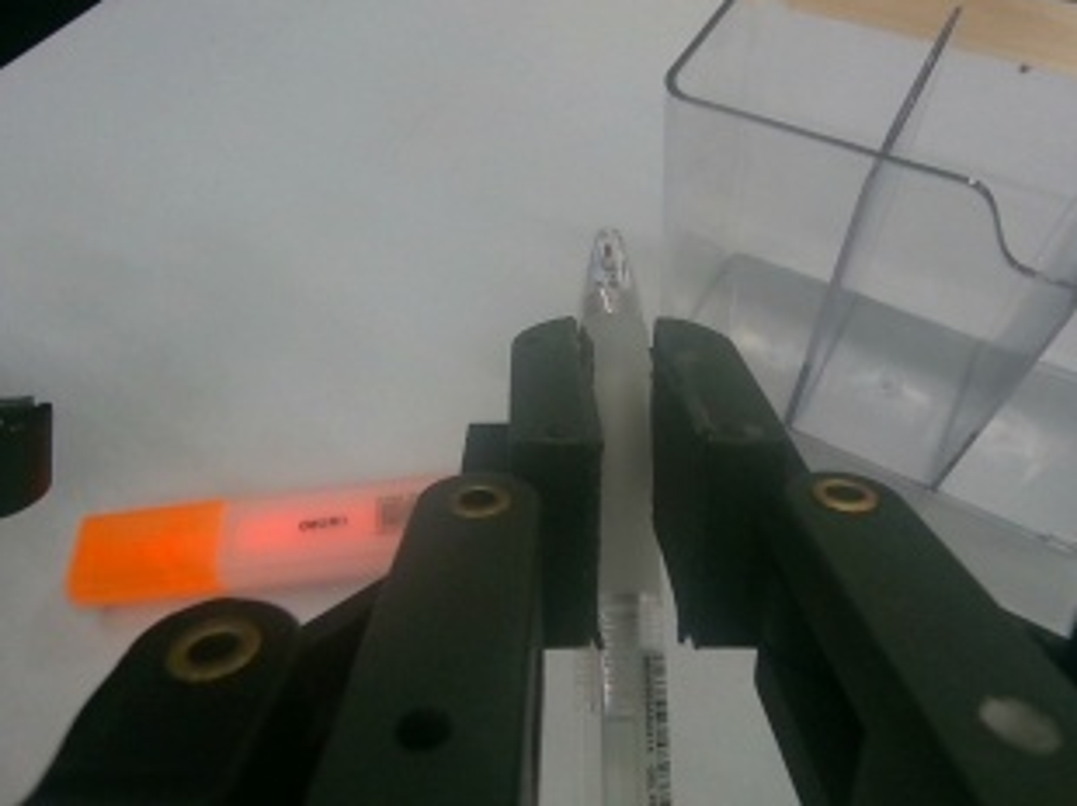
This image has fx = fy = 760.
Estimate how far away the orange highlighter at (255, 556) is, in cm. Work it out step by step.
True size ≈ 2.2 cm
Endpoints: (250, 503), (259, 586)
Size in pixels = √((259 - 250)² + (586 - 503)²) = 83 px
Distance = focal length × true size / size in pixels = 760 × 2.2 / 83 = 20.1 cm
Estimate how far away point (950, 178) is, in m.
0.127
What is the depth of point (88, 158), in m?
0.308
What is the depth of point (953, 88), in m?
0.294
